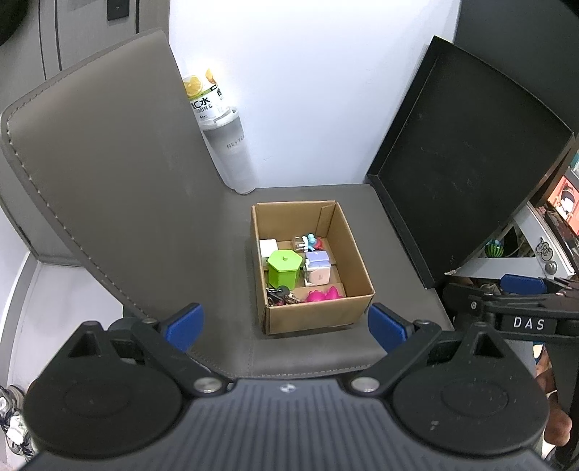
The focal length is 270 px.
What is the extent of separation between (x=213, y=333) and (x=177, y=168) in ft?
0.802

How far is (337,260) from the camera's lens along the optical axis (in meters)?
0.499

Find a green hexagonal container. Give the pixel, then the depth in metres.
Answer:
(284, 272), 0.433 metres

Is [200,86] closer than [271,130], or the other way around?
[200,86]

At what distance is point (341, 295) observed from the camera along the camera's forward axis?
0.464 meters

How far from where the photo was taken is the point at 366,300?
0.374m

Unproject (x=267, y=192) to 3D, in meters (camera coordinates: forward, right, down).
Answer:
(0.635, -0.063, -0.110)

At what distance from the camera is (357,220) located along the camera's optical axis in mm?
608

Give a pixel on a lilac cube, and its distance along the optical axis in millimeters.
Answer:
(317, 268), 448 millimeters

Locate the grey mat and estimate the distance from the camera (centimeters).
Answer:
(109, 163), 18.5 centimeters

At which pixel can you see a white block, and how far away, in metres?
(268, 247), 0.495 metres

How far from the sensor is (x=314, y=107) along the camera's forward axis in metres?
0.548

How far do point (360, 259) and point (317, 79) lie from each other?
1.257 ft

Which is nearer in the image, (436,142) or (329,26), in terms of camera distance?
(329,26)

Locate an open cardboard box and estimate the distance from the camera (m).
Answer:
(356,254), 0.426 m

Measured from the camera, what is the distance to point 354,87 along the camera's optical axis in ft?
1.696

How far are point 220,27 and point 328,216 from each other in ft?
1.432

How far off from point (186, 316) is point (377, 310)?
89 mm

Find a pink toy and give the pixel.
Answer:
(322, 296)

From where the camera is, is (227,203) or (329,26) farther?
(227,203)

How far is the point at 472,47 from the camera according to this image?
35.2cm

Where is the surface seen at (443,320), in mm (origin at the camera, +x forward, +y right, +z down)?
(461, 300, 166)

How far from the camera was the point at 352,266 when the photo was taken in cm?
44.6
